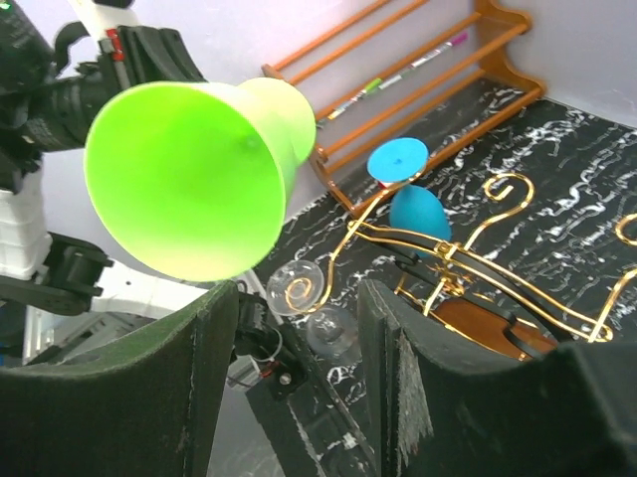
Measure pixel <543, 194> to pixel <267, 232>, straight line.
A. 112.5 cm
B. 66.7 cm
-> B
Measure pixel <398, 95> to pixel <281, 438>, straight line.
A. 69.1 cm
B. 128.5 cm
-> A
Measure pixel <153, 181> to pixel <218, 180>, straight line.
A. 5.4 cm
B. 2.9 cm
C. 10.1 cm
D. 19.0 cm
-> B
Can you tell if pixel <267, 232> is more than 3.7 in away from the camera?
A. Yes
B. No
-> A
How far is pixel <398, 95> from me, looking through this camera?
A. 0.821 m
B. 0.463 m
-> A
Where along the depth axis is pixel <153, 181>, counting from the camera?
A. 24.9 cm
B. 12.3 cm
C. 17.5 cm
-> C
